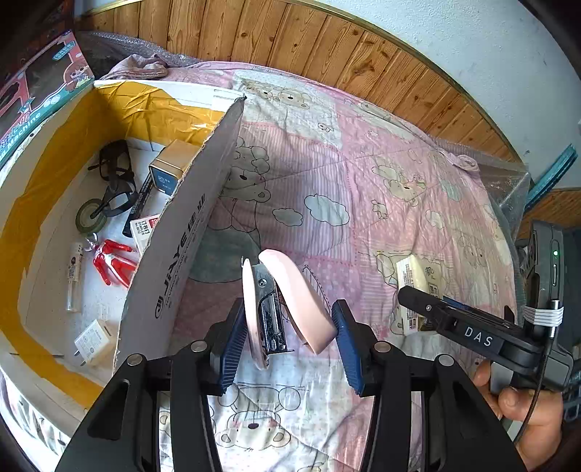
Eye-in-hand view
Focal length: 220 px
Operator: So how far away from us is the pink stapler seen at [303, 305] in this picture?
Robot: 101 millimeters
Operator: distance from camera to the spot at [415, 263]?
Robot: 188 millimeters
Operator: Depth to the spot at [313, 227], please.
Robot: 282 millimeters
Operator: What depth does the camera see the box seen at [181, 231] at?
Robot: 142 millimeters
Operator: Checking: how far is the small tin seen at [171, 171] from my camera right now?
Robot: 204 millimeters
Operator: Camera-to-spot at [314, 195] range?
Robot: 305 millimeters
